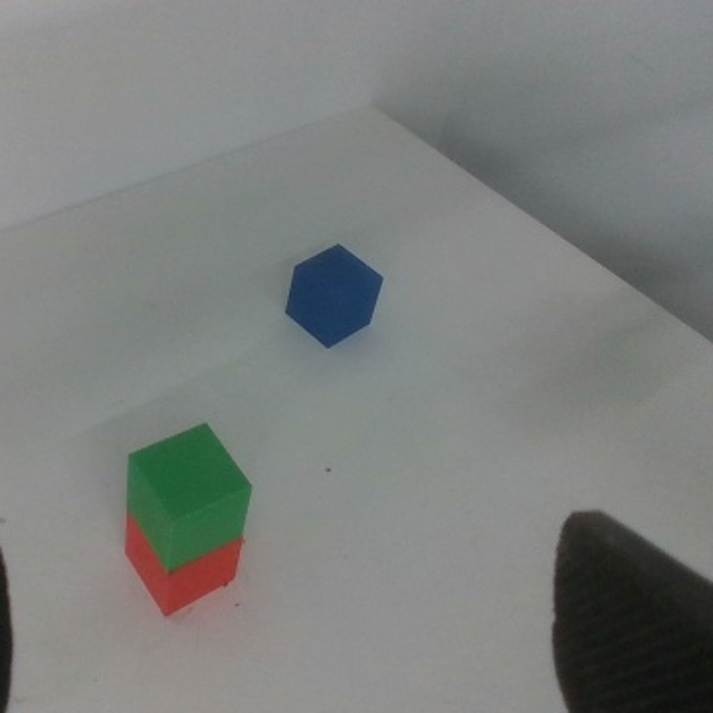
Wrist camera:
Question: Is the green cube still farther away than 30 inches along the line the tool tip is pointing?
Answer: no

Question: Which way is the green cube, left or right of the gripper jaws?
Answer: left

